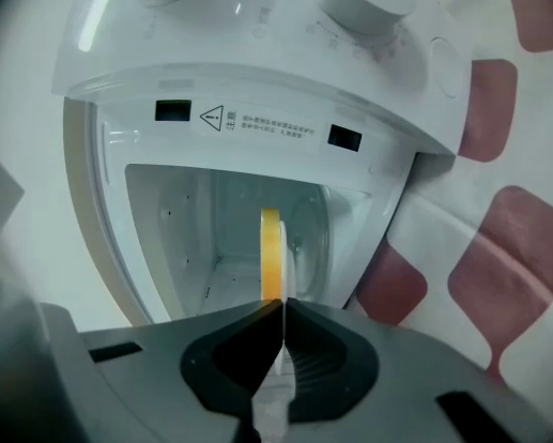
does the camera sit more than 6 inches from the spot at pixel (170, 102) no
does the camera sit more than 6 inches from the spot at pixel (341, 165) no
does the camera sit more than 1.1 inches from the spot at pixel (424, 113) yes
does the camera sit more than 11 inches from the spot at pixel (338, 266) no
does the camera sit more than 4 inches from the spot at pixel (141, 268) yes
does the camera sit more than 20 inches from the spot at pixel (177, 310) no
